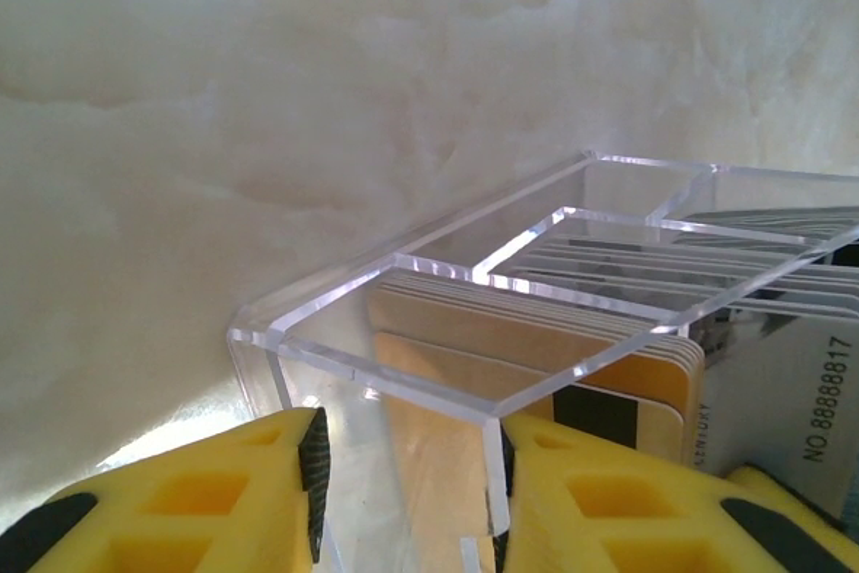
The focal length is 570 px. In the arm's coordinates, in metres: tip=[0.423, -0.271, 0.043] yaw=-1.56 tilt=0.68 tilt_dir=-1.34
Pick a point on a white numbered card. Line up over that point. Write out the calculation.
White numbered card: at (821, 400)
Spot straight below the gripper: (344, 383)
Gap right in the picture ~ 0.048 m
Gap up in the picture ~ 0.009 m, ignoring height (the point only appears below the landing spot because of the viewpoint)
Picture right, in the arm's axes = (cos(yaw), sin(yaw)) = (cos(-1.56), sin(-1.56)) = (0.011, -1.000)
Picture up, in the arm's axes = (-sin(yaw), cos(yaw)) = (1.000, 0.011)
Move = gap right * picture right + gap up * picture up = 0.048 * (0.011, -1.000) + 0.009 * (1.000, 0.011) = (0.010, -0.048) m
Target = tip + move = (0.423, -0.271) + (0.010, -0.048) = (0.433, -0.319) m
Distance to move = sqrt(0.010**2 + (-0.048)**2) = 0.049 m
Lined up to begin with (within 0.02 m)? 0.049 >= 0.02, so no
